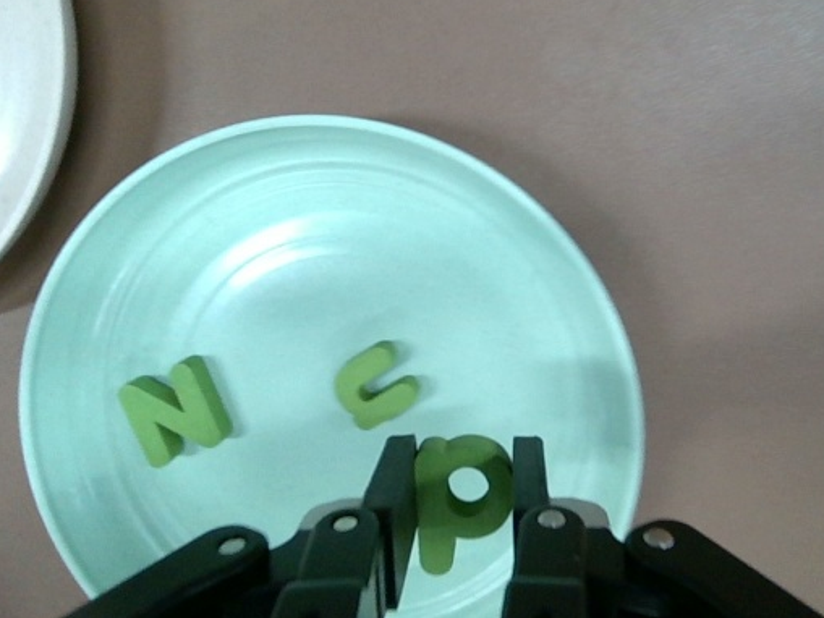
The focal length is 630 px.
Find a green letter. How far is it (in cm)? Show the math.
Location: (165, 414)
Opposite edges: (132, 431), (217, 393)
Span in the image = sqrt((217 - 132)**2 + (431 - 393)**2) = 93 px
Real span ~ 3.2 cm
Distance from the camera = focal length * real span / span in the image = 630 * 3.2 / 93 = 21.7 cm
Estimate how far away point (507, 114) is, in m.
0.208
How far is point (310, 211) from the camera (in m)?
0.208
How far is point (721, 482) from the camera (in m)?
0.218
